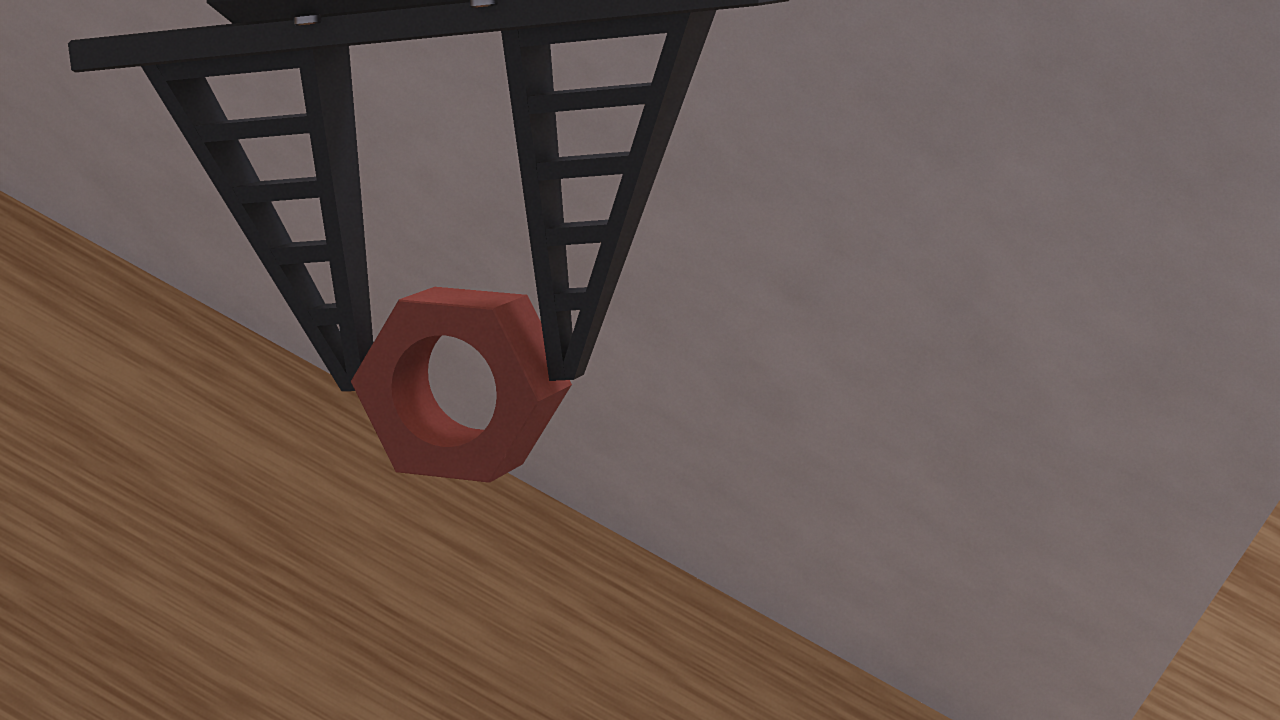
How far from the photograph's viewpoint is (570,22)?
46.8cm

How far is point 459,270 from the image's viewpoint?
1.45 m

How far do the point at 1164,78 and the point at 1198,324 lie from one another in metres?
0.16

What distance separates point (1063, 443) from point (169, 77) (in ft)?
2.60

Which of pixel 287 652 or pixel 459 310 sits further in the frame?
pixel 287 652

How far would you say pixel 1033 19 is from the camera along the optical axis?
0.97 meters

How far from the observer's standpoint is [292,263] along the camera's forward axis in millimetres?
498

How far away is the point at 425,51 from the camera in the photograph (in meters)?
1.25

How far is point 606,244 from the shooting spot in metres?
0.48

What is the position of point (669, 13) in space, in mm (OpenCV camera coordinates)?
(5, -59, 462)

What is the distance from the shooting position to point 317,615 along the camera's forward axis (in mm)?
1636

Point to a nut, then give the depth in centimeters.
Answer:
[414,406], 49.9 centimeters

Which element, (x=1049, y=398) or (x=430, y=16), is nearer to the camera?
(x=430, y=16)

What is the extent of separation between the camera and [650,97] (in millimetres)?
469

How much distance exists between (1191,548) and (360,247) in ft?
2.69

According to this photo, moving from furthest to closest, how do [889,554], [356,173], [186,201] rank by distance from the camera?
[186,201]
[889,554]
[356,173]

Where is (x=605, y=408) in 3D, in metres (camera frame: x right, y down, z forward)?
(-0.019, 0.027, 1.500)

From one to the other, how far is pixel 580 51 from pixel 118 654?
0.62 metres
